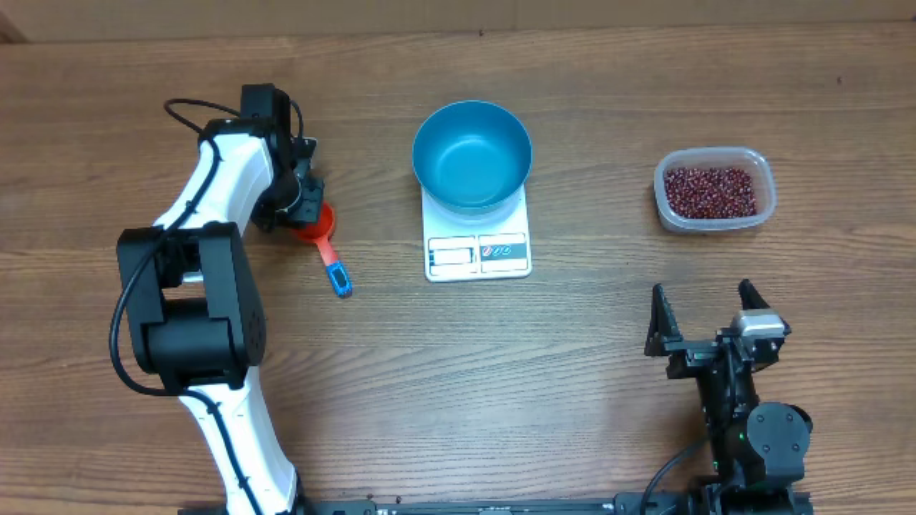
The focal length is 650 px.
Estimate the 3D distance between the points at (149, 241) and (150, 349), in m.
0.088
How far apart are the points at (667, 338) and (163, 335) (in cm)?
48.9
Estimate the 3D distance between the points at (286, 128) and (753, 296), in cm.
58.0
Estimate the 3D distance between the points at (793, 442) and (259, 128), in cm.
60.0
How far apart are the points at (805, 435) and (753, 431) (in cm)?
4.5
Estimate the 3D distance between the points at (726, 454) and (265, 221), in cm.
61.8
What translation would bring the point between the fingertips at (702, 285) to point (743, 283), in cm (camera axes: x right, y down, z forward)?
4.7, -0.2, -0.2
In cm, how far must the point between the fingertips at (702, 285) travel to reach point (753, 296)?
5.5
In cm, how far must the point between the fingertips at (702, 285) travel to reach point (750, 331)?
7.5
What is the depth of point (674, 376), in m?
0.731
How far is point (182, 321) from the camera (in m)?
0.529
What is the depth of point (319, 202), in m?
0.871
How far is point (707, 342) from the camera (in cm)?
69.0
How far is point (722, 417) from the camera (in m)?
0.673
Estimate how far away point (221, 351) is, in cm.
52.9
